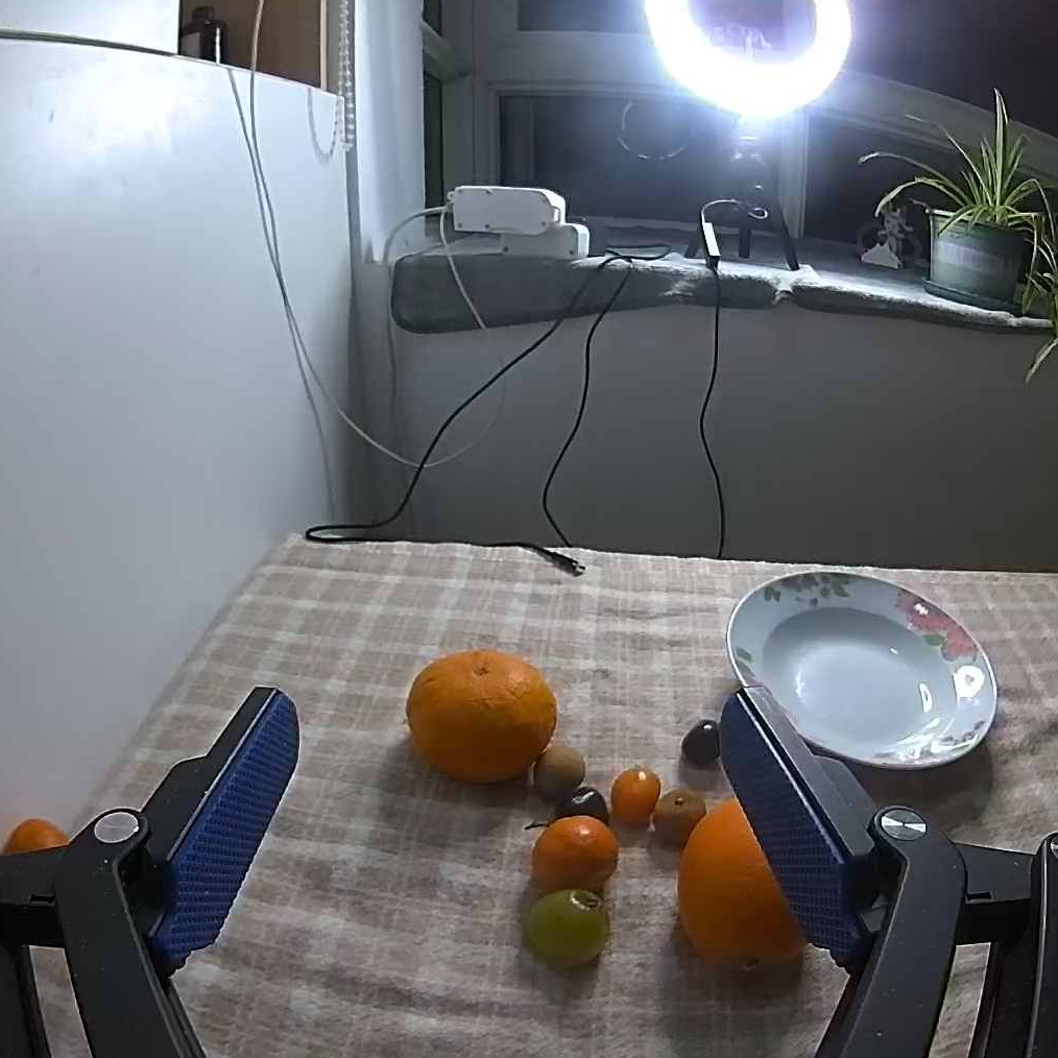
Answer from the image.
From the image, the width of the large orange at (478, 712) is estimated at 7.3 cm.
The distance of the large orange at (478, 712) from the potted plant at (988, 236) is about 80.1 cm.
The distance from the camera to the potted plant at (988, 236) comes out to 57.2 cm.
